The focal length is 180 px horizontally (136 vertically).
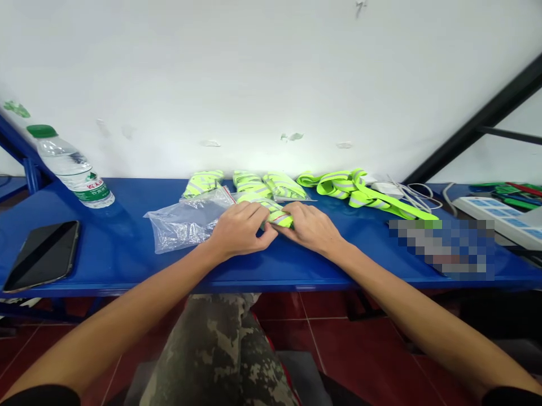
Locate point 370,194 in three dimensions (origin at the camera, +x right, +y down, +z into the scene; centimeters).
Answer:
(24.6, -3.1, 51.6)

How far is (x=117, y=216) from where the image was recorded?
406 millimetres

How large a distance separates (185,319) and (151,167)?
50.2 centimetres

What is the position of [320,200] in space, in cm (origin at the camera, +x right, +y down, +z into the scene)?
(13.9, -1.1, 56.4)

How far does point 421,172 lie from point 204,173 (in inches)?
26.91

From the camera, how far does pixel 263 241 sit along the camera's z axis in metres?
0.281

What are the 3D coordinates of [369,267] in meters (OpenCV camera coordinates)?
(0.144, 0.130, 0.302)

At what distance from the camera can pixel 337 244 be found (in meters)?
0.324

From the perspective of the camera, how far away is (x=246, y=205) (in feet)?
0.944

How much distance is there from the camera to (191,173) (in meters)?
0.513

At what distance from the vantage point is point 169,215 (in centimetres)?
31.7

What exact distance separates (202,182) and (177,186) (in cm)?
17.7

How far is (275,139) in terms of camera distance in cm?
56.3

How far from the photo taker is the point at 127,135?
39.3cm

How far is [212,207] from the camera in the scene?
348mm
